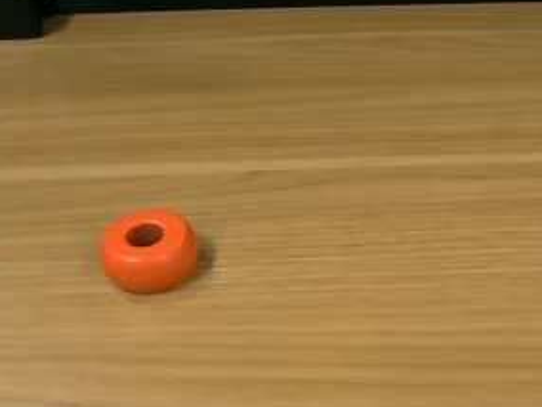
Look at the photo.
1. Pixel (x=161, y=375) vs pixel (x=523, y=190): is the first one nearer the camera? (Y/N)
Y
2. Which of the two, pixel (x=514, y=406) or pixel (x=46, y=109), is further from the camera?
pixel (x=46, y=109)
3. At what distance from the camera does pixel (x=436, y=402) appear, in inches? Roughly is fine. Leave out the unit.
11
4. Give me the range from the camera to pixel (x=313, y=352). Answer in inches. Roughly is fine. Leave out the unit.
12
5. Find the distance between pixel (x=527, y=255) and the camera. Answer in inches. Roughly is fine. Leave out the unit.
13
